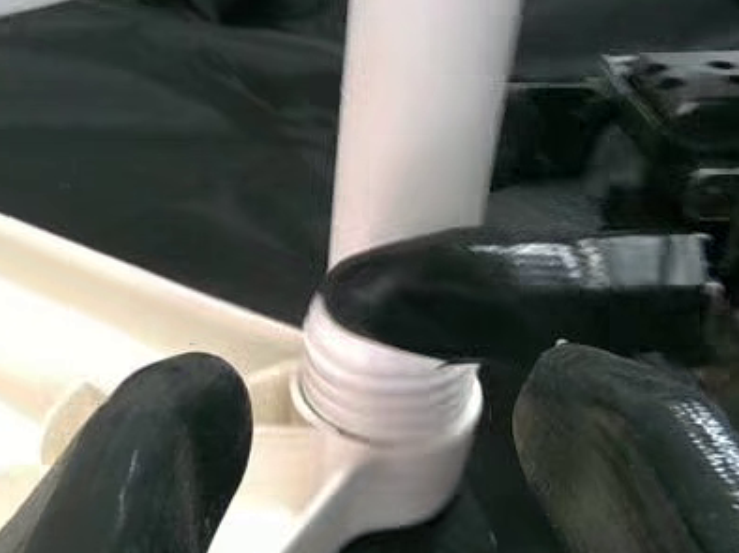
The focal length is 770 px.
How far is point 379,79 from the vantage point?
16.2cm

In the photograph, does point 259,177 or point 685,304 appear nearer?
point 685,304

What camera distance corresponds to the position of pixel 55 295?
0.265 m

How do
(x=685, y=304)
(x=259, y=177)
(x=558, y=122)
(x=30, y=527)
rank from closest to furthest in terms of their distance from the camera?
(x=30, y=527), (x=685, y=304), (x=558, y=122), (x=259, y=177)

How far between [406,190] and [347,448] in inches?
2.82

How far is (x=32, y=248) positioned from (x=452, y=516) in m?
0.170

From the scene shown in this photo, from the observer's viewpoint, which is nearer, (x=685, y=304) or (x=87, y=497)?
(x=87, y=497)

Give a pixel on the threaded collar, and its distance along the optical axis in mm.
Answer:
[389, 398], 189 mm

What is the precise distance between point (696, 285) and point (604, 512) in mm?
81

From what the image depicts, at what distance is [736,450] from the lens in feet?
0.226

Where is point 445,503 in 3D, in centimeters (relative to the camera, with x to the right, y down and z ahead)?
(2.3, 6.9, 22.8)

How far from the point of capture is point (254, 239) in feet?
1.186

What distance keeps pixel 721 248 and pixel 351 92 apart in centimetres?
8.6

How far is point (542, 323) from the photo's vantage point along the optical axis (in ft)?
0.465

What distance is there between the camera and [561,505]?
0.288ft

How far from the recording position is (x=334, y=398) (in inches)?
7.52

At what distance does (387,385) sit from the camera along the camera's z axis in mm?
187

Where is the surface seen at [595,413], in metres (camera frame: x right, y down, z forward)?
(0.023, 0.014, 0.079)
